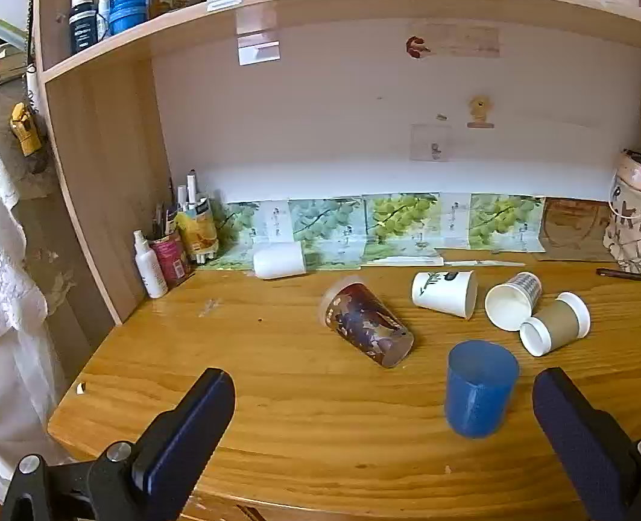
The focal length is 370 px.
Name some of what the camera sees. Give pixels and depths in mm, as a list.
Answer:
- dark patterned cup (368, 324): 452 mm
- checked cup (513, 299): 463 mm
- white leaf-print cup (444, 292): 505 mm
- blue plastic cup (480, 387): 296 mm
- wooden desk (283, 407): 431 mm
- brown paper cup (555, 324): 404 mm

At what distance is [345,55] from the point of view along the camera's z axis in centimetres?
59.1

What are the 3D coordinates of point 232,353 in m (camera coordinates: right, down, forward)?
(-0.133, 0.135, 0.528)

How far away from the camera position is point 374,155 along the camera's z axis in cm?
67.6

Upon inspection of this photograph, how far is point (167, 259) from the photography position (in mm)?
689

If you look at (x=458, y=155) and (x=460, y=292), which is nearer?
(x=460, y=292)

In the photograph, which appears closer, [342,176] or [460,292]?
[460,292]

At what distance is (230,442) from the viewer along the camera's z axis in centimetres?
39.1

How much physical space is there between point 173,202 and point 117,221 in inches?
7.16

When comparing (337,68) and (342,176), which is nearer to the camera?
(337,68)

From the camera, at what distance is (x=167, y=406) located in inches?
17.60

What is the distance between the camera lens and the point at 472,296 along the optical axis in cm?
51.5

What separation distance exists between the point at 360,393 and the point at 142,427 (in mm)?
298

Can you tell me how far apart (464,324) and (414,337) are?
8.0cm

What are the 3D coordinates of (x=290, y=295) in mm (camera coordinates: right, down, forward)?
(-51, 60, 634)

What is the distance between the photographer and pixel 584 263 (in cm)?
59.2

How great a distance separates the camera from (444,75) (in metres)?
0.572

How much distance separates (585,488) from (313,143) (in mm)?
691
